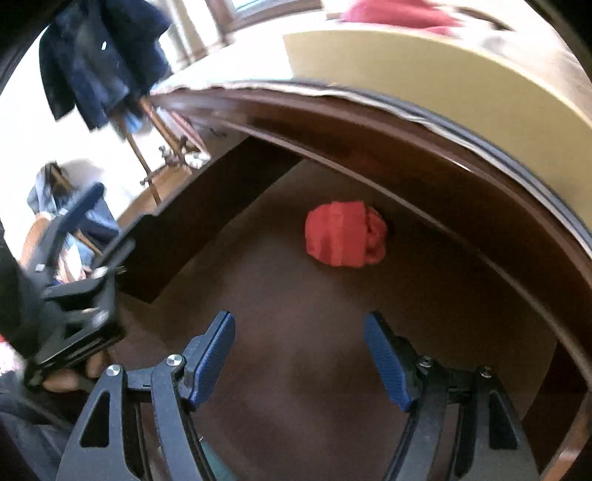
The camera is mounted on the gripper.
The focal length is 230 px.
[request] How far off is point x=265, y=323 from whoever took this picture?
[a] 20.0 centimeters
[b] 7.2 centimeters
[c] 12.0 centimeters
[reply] a
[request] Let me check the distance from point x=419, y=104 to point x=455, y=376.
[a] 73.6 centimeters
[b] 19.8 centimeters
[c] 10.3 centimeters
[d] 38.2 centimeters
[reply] c
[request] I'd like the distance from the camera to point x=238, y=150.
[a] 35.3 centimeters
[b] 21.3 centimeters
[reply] b
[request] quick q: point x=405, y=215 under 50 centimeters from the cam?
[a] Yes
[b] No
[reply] a
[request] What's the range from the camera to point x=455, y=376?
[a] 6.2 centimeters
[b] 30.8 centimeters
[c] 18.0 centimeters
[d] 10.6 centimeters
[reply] a
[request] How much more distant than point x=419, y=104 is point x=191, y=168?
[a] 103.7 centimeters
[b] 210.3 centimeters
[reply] a
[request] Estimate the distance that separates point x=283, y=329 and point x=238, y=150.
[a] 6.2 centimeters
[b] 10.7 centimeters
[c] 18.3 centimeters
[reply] c
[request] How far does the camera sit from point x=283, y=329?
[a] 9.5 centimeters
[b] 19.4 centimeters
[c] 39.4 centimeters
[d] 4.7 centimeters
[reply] b
